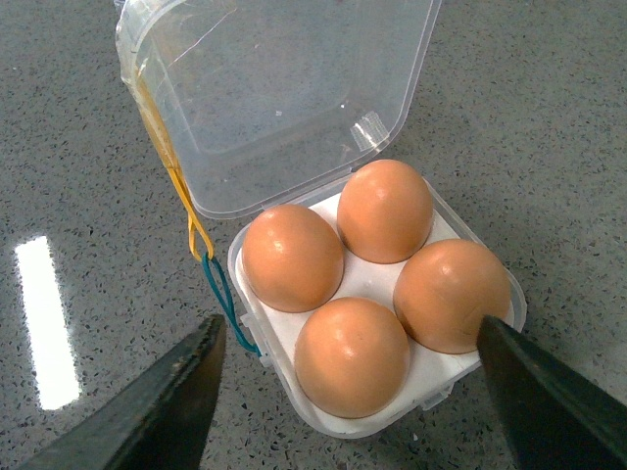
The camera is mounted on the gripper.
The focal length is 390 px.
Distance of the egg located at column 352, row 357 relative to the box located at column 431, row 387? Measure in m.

0.037 m

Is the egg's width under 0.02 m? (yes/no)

no

